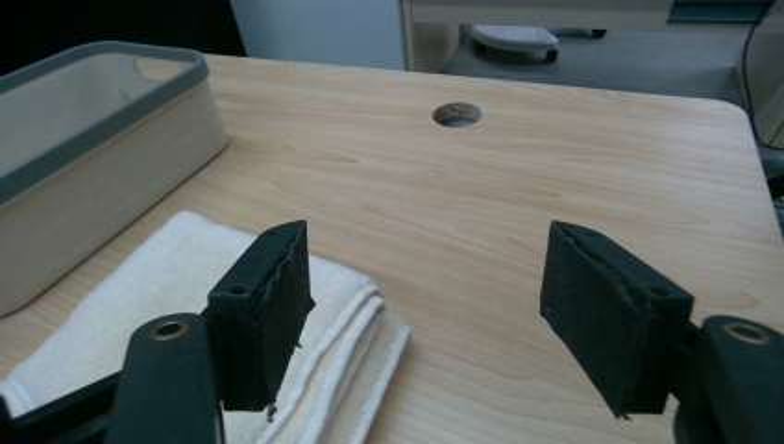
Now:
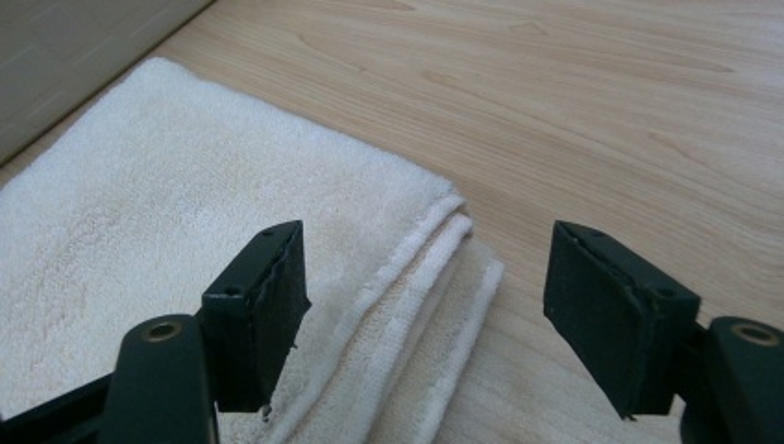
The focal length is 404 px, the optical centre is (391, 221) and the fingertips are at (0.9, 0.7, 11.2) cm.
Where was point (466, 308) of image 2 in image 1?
[385, 355]
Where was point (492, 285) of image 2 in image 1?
[403, 341]
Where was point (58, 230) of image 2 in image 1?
[126, 322]
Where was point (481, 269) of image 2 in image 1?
[395, 331]
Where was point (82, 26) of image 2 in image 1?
[120, 187]
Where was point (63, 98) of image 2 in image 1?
[99, 237]
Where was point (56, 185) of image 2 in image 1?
[123, 295]
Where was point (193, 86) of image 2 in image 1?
[211, 228]
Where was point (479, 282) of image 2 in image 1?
[394, 339]
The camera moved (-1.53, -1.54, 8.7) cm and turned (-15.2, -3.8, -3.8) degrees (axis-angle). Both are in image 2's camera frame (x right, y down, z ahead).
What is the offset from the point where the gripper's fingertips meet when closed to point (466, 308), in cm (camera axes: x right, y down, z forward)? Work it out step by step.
Match in image 1: (385, 355)
Lens distortion: small
With the camera's turn undone = (385, 355) rotated by (15.2, 3.8, 3.8) degrees = (407, 244)
Parallax in y = 244 - 308 = -64 px
Pixels from centre = 244 - 221 = 23 px
Depth = (focal length × move down - pixels from centre × move ahead) / parallax = (404 × (-1.54) - 23 × 8.7) / (-64) = (-622.16 - 200.1) / (-64) = -822.26 / (-64) = 12.8 cm
Right of the camera = (x - centre x) × depth / focal length = (466 - 391) × 12.8 / 404 = 2.4 cm
Down from the camera = (y - centre y) × depth / focal length = (308 - 221) × 12.8 / 404 = 2.8 cm
From the fingertips = (right, down, depth) - fingertips = (2.4, 2.8, 12.8) - (0.9, 0.7, 11.2) = (1.5, 2.1, 1.6) cm
If I closed now, would that point be between the fingertips? no
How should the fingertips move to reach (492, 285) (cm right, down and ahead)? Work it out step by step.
Match in image 1: (403, 341)
Lens distortion: small
With the camera's turn undone = (403, 341) rotated by (15.2, 3.8, 3.8) degrees = (425, 232)
Parallax in x = 425 - 492 = -67 px
Pixels from centre = 425 - 391 = 34 px
Depth = (focal length × move right - pixels from centre × move ahead) / parallax = (404 × (-1.53) - 34 × 8.7) / (-67) = (-618.12 - 295.8) / (-67) = -913.92 / (-67) = 13.6 cm
Right of the camera = (x - centre x) × depth / focal length = (492 - 391) × 13.6 / 404 = 3.4 cm
Down from the camera = (y - centre y) × depth / focal length = (285 - 221) × 13.6 / 404 = 2.2 cm
From the fingertips = (right, down, depth) - fingertips = (3.4, 2.2, 13.6) - (0.9, 0.7, 11.2) = (2.5, 1.5, 2.4) cm
If I closed now, would that point be between the fingertips? no
